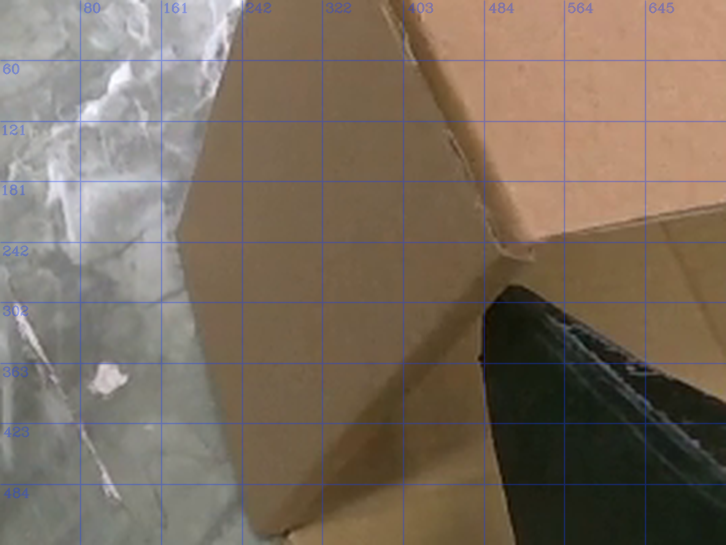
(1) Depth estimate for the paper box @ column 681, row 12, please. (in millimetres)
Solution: 124 millimetres
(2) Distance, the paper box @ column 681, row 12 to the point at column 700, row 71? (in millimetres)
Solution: 9 millimetres
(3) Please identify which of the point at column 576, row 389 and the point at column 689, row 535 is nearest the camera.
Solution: The point at column 689, row 535
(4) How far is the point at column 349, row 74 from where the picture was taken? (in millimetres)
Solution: 125 millimetres
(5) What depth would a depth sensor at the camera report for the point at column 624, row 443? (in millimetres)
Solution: 100 millimetres
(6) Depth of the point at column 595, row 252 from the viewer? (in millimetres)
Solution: 235 millimetres
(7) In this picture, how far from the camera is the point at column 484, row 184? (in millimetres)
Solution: 106 millimetres
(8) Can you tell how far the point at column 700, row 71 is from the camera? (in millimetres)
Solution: 120 millimetres
